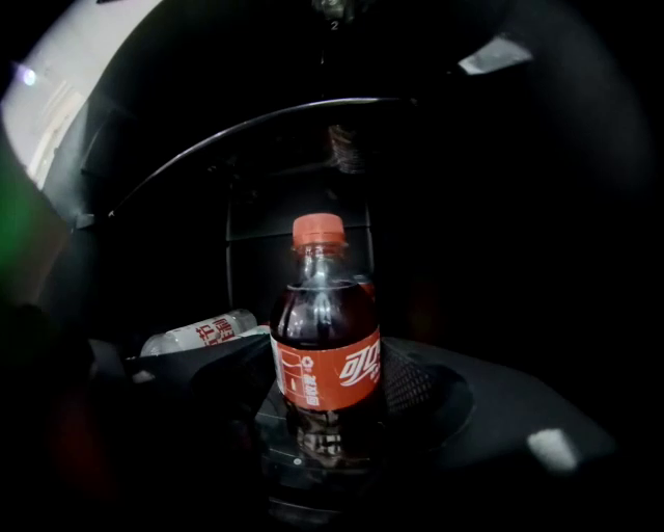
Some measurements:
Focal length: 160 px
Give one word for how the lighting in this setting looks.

Dim

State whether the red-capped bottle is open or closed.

Closed, with its cap on

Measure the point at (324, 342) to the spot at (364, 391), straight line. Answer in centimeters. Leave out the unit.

3.9

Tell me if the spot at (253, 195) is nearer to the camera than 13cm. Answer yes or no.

No

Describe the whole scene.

A bottle of dark cola with a red cap and a red label with white Chinese characters is in the middle of a dark, dimly lit view. Behind it to the left, a clear container with red lettering lies on its side. The surroundings are mostly black, with a curved edge overhead and a few bright patches of light.

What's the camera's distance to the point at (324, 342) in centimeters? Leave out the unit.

6.2

